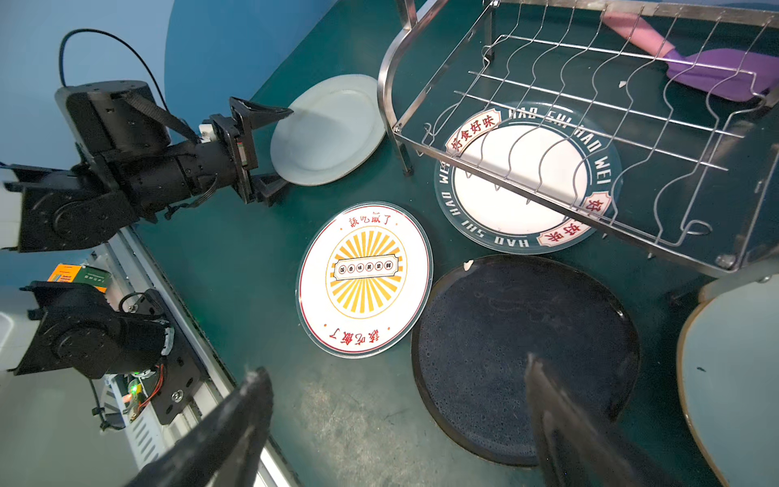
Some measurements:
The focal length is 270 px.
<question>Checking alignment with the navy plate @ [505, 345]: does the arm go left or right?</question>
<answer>Right.</answer>
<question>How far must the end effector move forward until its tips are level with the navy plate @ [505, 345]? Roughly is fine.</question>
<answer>5 inches.</answer>
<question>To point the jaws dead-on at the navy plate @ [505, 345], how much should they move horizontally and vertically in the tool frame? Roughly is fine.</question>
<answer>5 inches right and 5 inches down.</answer>
